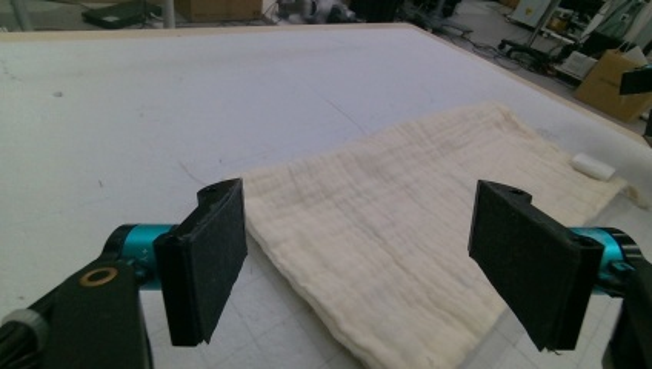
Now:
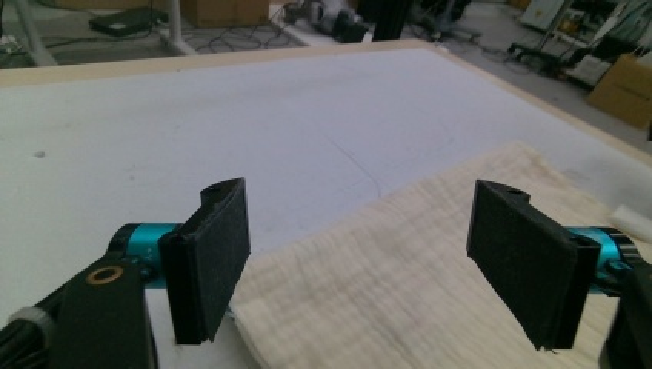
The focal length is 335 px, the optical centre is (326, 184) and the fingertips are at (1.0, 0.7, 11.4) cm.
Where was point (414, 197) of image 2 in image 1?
[394, 134]
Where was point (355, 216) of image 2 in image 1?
[341, 146]
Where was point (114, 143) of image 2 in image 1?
[124, 89]
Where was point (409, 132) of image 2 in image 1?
[394, 93]
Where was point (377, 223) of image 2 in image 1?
[360, 150]
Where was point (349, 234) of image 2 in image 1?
[336, 157]
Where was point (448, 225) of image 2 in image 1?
[424, 158]
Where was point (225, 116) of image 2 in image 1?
[224, 74]
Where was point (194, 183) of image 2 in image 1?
[196, 122]
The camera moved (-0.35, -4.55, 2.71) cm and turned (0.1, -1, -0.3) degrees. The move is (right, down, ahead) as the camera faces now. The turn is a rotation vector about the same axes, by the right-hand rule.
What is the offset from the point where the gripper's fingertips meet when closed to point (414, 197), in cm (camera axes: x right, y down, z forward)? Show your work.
Match in image 1: (394, 134)
Lens distortion: small
Corrected for the turn = (394, 134) rotated by (-0.1, 1, 0.3) degrees = (400, 135)
Disparity in y = 135 - 197 = -62 px
Pixels from centre = 135 - 184 = -49 px
Depth = (focal length * move down - pixels from centre * move ahead) / disparity = (335 * (-4.55) - (-49) * 2.71) / (-62) = (-1524.25 - (-132.79)) / (-62) = -1391.46 / (-62) = 22.4 cm
Right of the camera = (x - centre x) * depth / focal length = (414 - 326) * 22.4 / 335 = 5.9 cm
Down from the camera = (y - centre y) * depth / focal length = (197 - 184) * 22.4 / 335 = 0.9 cm
From the fingertips = (right, down, depth) - fingertips = (5.9, 0.9, 22.4) - (1.0, 0.7, 11.4) = (4.9, 0.2, 11.0) cm
Would the fingertips close on that exact spot? no
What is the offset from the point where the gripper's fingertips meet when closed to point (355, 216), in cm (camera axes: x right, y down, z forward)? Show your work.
Match in image 1: (341, 146)
Lens distortion: small
Corrected for the turn = (341, 146) rotated by (-0.1, 1, 0.3) degrees = (347, 147)
Disparity in y = 147 - 216 = -69 px
Pixels from centre = 147 - 184 = -37 px
Depth = (focal length * move down - pixels from centre * move ahead) / disparity = (335 * (-4.55) - (-37) * 2.71) / (-69) = (-1524.25 - (-100.27)) / (-69) = -1423.98 / (-69) = 20.6 cm
Right of the camera = (x - centre x) * depth / focal length = (355 - 326) * 20.6 / 335 = 1.8 cm
Down from the camera = (y - centre y) * depth / focal length = (216 - 184) * 20.6 / 335 = 2.0 cm
From the fingertips = (right, down, depth) - fingertips = (1.8, 2.0, 20.6) - (1.0, 0.7, 11.4) = (0.8, 1.3, 9.2) cm
Would the fingertips close on that exact spot? no
